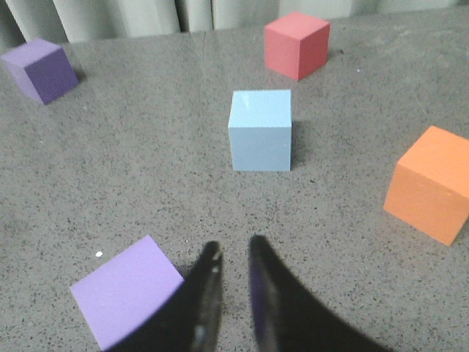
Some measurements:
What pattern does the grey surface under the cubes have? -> Fine speckles
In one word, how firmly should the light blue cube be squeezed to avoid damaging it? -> Gently
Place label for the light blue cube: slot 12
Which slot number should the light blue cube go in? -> The light blue cube should go in slot 12.
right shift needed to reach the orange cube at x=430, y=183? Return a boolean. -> true
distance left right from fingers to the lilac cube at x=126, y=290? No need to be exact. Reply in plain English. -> The lateral offset of the lilac cube at x=126, y=290 from the gripper fingertips is 3in left.
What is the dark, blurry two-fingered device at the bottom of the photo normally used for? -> Gripping and picking up objects
